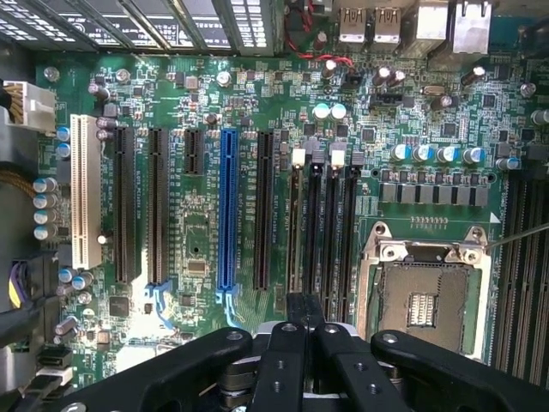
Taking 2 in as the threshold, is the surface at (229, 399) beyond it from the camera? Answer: yes
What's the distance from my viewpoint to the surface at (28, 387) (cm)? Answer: around 19.1 cm
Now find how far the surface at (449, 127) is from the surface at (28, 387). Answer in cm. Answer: around 28.1 cm
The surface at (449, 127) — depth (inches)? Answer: around 7.4 in
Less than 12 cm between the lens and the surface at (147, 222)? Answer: no
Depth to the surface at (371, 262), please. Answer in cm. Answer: around 19.5 cm
